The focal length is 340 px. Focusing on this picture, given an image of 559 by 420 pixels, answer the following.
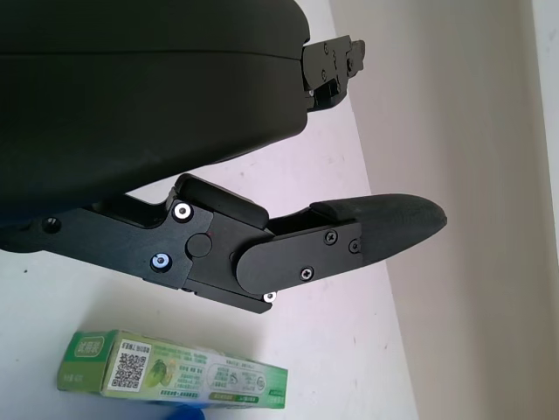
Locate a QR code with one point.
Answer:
(129,370)

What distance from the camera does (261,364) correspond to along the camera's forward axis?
197 mm
